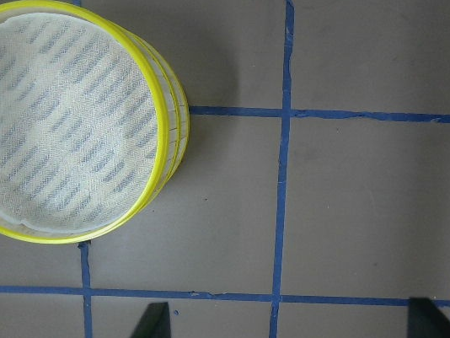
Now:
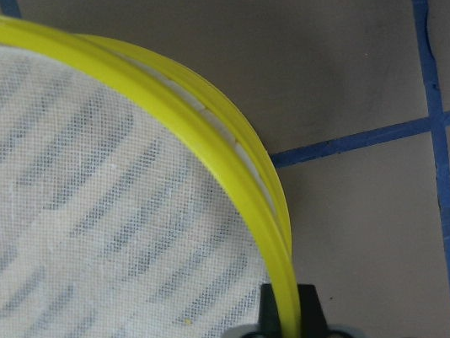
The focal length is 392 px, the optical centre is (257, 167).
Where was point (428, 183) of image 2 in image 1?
[275, 146]
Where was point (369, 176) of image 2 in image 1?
[242, 133]
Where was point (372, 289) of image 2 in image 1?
[231, 200]
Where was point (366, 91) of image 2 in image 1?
[250, 85]
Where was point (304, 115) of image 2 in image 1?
[214, 89]
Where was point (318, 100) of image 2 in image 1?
[223, 83]
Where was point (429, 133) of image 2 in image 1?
[280, 118]
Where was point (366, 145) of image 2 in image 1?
[244, 115]
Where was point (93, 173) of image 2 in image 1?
[91, 73]
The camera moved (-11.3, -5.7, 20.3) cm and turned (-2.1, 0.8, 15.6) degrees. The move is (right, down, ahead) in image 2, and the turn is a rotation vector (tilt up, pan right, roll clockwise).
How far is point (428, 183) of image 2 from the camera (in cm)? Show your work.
In image 1: (275, 146)
Lens distortion: small
Corrected for the turn = (275, 146) rotated by (2.1, -0.8, -15.6) degrees = (261, 128)
Disparity in x = 261 - 428 = -167 px
Pixels from centre = 261 - 257 = 4 px
Depth = (focal length × move right - pixels from centre × move ahead) / disparity = (392 × (-11.3) - 4 × 20.3) / (-167) = (-4429.6 - 81.2) / (-167) = -4510.8 / (-167) = 27.0 cm
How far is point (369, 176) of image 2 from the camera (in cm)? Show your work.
In image 1: (242, 133)
Lens distortion: small
Corrected for the turn = (242, 133) rotated by (2.1, -0.8, -15.6) degrees = (226, 125)
Disparity in x = 226 - 369 = -143 px
Pixels from centre = 226 - 257 = -31 px
Depth = (focal length × move right - pixels from centre × move ahead) / disparity = (392 × (-11.3) - (-31) × 20.3) / (-143) = (-4429.6 - (-629.3)) / (-143) = -3800.3 / (-143) = 26.6 cm
